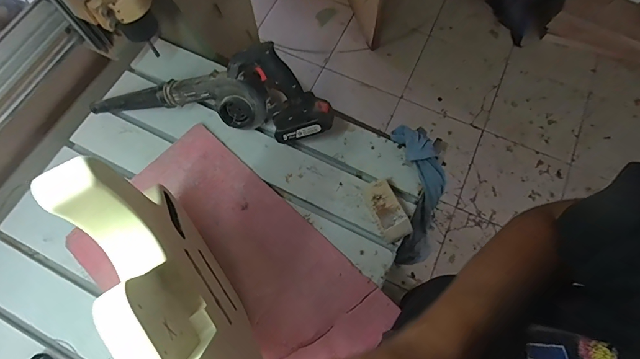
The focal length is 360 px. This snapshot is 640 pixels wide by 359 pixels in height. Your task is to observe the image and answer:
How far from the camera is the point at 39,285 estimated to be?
2.148ft

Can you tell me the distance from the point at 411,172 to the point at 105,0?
1.926 feet

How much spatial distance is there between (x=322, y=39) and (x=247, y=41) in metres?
0.463

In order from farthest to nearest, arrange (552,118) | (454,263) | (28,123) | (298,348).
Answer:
(552,118) → (454,263) → (28,123) → (298,348)

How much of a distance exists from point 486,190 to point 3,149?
1.581 metres

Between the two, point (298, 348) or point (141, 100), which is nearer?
point (298, 348)

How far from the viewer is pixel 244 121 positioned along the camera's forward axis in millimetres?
708

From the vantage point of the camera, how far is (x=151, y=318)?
0.259 m

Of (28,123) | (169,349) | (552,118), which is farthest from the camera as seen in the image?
(552,118)

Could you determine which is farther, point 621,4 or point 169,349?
point 621,4

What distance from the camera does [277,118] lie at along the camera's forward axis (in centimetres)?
68.7

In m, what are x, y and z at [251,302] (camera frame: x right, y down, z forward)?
(-0.117, 0.212, 0.620)

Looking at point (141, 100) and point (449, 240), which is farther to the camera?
point (449, 240)

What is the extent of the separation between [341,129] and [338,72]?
3.282ft

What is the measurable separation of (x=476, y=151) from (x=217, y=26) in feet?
3.792

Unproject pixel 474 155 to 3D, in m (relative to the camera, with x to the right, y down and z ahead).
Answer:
(0.664, -0.101, 1.544)

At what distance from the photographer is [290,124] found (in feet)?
2.237

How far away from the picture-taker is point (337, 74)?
167.4 cm

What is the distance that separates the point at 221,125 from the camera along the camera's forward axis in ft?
2.349

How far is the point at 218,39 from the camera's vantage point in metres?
1.350

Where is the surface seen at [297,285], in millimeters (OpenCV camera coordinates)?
(-39, 188, 640)

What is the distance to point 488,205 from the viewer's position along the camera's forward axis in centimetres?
148.8

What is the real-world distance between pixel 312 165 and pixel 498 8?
1.532 metres
